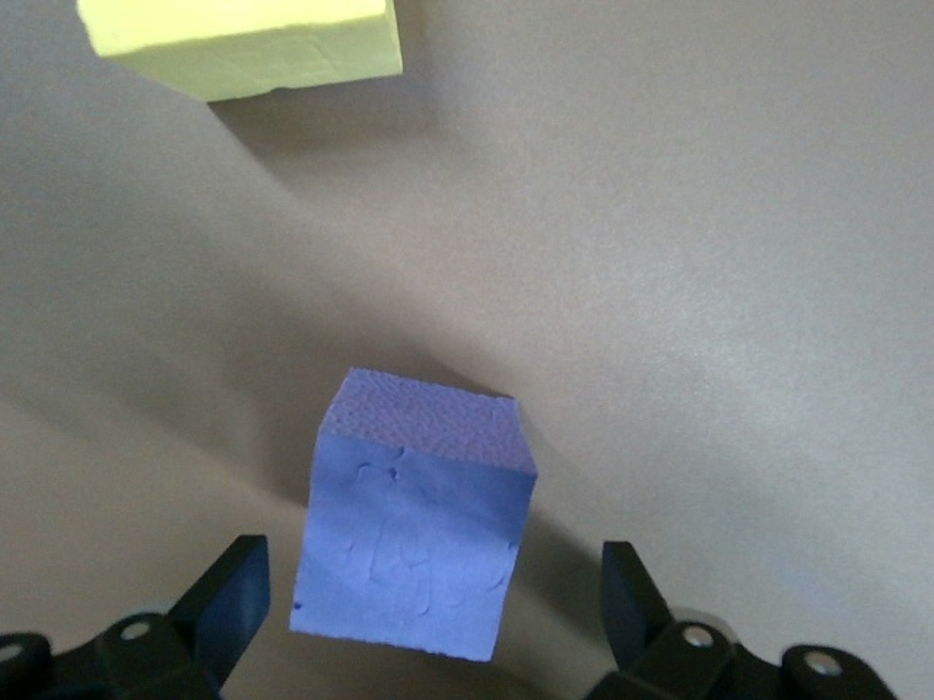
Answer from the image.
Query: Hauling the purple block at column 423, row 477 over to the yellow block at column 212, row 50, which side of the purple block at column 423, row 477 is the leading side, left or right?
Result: Left
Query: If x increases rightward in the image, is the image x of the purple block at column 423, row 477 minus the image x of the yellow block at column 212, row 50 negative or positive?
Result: Positive
